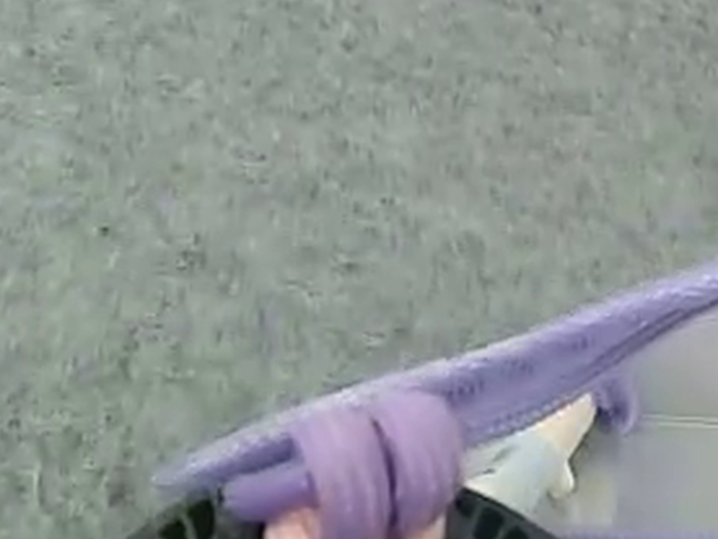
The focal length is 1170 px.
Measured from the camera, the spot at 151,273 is 38 centimetres away.
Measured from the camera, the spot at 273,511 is 11 centimetres away.
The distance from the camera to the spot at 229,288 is 37 centimetres.
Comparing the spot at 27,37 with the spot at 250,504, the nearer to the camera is the spot at 250,504.
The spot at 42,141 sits 40 centimetres from the camera.
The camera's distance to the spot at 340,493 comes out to 11 centimetres.
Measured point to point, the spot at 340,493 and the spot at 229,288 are 27 centimetres apart.
